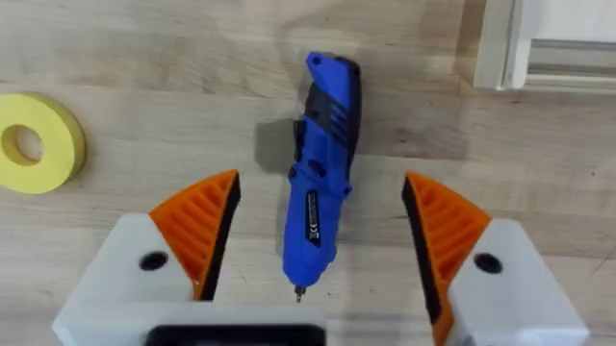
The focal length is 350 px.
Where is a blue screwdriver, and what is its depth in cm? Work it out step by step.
Pixel: (322, 183)
Edge pixels: (289, 170), (349, 179)
Size in the image = √((349 - 289)² + (179 - 170)²) = 61 px
Real size ≈ 5.2 cm
Depth = focal length · real size / size in the image = 350 · 5.2 / 61 = 29.8 cm
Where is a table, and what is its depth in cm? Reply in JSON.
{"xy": [144, 48], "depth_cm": 30.7}
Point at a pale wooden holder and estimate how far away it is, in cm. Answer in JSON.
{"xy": [539, 43], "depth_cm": 25.0}
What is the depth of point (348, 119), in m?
0.288
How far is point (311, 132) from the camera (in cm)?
29.1
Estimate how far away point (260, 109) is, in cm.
31.9
